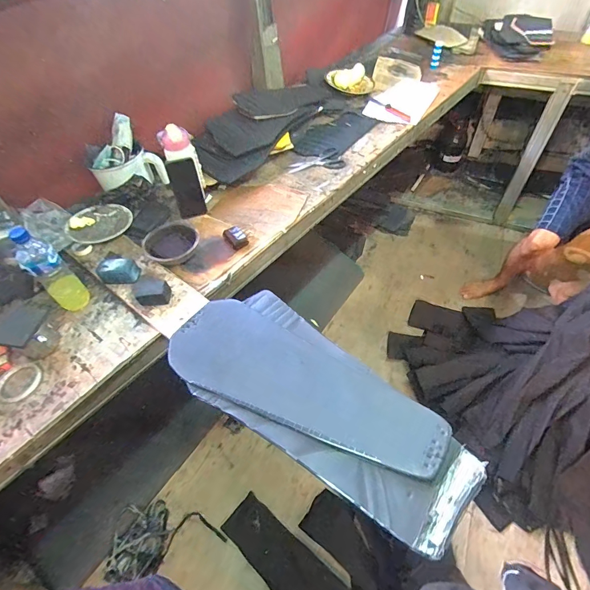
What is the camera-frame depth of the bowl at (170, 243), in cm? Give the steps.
Opposite edges: (141, 243), (198, 242)
Physical size across the view ≈ 14.9 cm
Apparent size = √((198 − 141)² + (243 − 242)²) = 57 px
Focal length ≈ 360 px
Depth = focal length × physical size / apparent size = 360 × 14.9 / 57 = 94.1 cm
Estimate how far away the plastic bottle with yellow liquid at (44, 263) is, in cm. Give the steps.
Opposite edges: (9, 230), (86, 306)
Physical size across the view ≈ 23.7 cm
Apparent size = √((86 − 9)² + (306 − 230)²) = 108 px
Depth = focal length × physical size / apparent size = 360 × 23.7 / 108 = 79.0 cm
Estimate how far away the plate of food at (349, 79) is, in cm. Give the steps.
Opposite edges: (324, 79), (371, 79)
Physical size across the view ≈ 20.1 cm
Apparent size = 371 − 324 = 47 px
Depth = focal length × physical size / apparent size = 360 × 20.1 / 47 = 154.0 cm
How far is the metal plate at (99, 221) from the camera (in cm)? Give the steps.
Opposite edges: (67, 233), (132, 214)
Physical size across the view ≈ 19.3 cm
Apparent size = √((132 − 67)² + (233 − 214)²) = 68 px
Depth = focal length × physical size / apparent size = 360 × 19.3 / 68 = 102.2 cm
